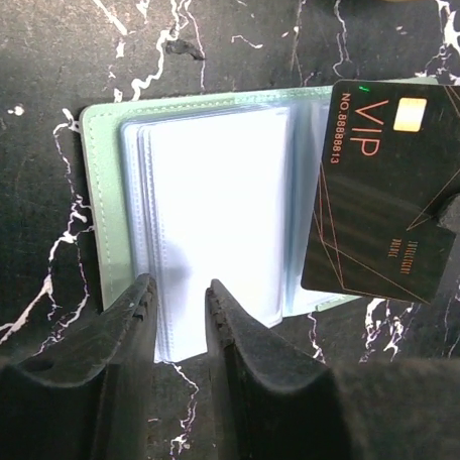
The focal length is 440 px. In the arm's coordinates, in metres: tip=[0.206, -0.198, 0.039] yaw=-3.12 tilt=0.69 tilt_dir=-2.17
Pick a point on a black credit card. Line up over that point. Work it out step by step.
Black credit card: pixel (409, 129)
Spot straight below the gripper: (166, 275)
Offset right in the picture ≈ 0.078 m
Offset up in the picture ≈ 0.051 m
Picture right, in the arm's axes = (cos(yaw), sin(yaw)) = (cos(-3.12), sin(-3.12)) = (-1.000, -0.022)
Picture up, in the arm's axes = (-sin(yaw), cos(yaw)) = (0.022, -1.000)
Move = offset right * picture right + offset up * picture up = 0.078 * (-1.000, -0.022) + 0.051 * (0.022, -1.000) = (-0.077, -0.053) m
New position = tip + move = (0.206, -0.198) + (-0.077, -0.053) = (0.129, -0.251) m
Distance to move = sqrt((-0.077)^2 + (-0.053)^2) = 0.093 m
Lined up to begin with (within 0.02 m)? 0.093 >= 0.02, so no
